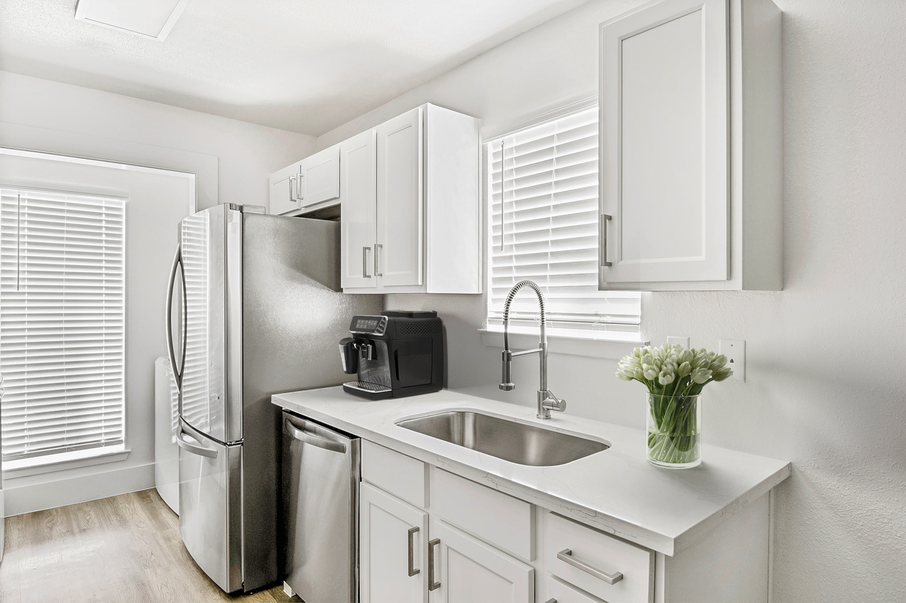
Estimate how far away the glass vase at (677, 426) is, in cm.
135.9
